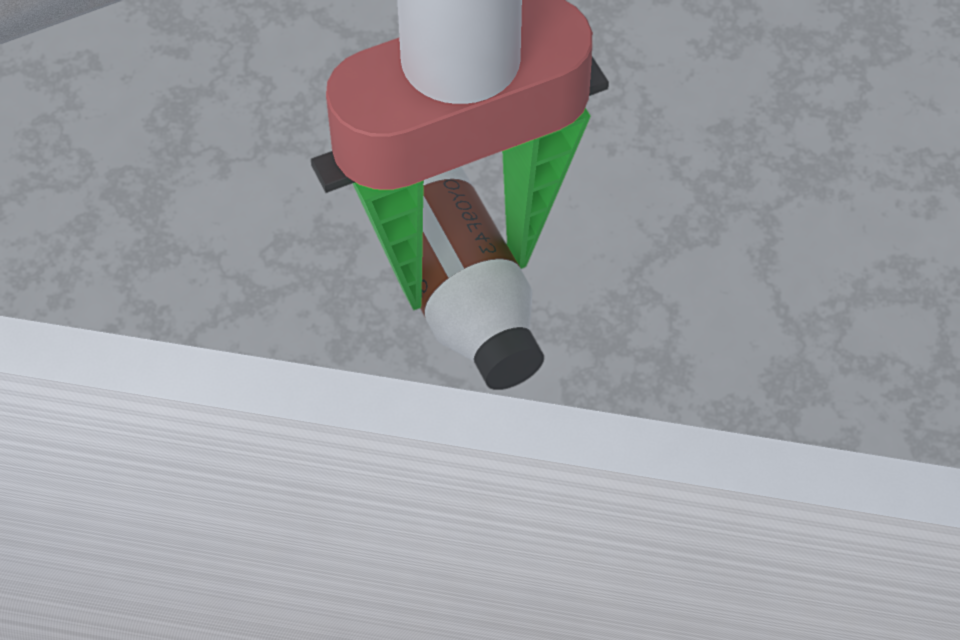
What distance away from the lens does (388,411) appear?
0.59 m

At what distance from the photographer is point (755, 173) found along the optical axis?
1982 millimetres

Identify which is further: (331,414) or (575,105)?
(575,105)

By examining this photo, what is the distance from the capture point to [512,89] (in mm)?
760

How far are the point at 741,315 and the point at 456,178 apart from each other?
1.02 m

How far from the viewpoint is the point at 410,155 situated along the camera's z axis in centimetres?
76.3

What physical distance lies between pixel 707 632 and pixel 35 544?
24.9cm

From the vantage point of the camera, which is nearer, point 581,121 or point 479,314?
point 581,121

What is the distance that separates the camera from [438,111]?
2.475 ft

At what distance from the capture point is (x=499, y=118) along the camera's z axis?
769 millimetres

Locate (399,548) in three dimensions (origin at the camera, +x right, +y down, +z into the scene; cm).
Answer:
(-2.8, 7.8, 65.1)

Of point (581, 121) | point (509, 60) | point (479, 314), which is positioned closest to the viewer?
point (509, 60)

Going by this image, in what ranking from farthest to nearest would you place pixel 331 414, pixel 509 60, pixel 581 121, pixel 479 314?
pixel 479 314 > pixel 581 121 > pixel 509 60 > pixel 331 414

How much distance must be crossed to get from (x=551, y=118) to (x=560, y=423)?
230 millimetres

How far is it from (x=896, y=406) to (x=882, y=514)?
1.29 meters

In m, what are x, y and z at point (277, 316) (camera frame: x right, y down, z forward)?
(-0.201, -0.003, 1.888)

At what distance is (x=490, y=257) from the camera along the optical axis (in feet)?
2.88

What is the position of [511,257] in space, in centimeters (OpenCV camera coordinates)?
(1.5, -2.9, 88.9)

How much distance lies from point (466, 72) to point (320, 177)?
0.09 m

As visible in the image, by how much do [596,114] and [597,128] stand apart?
0.062 feet

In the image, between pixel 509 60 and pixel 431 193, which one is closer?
pixel 509 60

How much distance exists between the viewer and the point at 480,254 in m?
0.88

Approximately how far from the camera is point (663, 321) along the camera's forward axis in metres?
1.88
